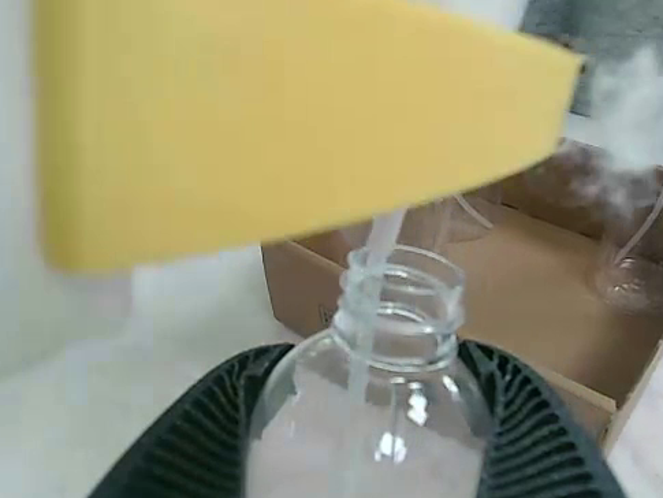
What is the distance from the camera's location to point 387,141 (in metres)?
0.062

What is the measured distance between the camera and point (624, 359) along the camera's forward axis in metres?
0.267

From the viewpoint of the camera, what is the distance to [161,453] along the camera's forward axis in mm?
90

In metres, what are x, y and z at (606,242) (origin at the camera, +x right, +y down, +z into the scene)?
(0.143, -0.003, 0.310)

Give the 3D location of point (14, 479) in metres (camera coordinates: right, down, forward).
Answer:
(-0.119, 0.087, 0.243)

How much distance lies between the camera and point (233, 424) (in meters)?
0.098

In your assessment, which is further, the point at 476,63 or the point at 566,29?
the point at 566,29

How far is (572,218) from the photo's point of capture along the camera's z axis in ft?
1.074

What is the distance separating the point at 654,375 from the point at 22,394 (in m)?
0.269

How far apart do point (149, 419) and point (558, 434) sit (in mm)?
208

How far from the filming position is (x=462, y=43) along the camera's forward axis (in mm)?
67

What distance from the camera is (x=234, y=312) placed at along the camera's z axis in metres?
0.310

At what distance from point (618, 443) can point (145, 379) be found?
0.198 m

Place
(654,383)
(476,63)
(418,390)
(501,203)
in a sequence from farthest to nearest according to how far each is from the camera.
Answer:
(501,203)
(654,383)
(418,390)
(476,63)

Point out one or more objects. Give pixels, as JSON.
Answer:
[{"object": "uncapped clear bottle", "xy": [373, 459]}]

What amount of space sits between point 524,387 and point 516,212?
261 mm

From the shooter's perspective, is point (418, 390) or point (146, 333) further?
point (146, 333)

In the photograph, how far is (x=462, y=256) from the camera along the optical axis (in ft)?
1.059
